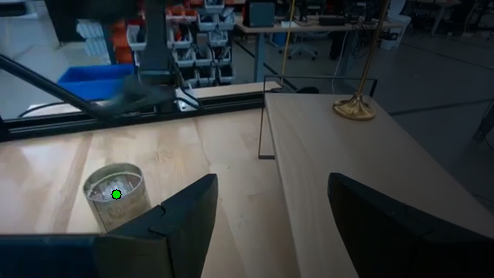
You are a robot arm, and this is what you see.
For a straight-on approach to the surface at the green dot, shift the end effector 18.3 centimeters left and 12.7 centimeters down.
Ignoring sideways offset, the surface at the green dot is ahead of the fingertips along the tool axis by 18.6 centimeters.
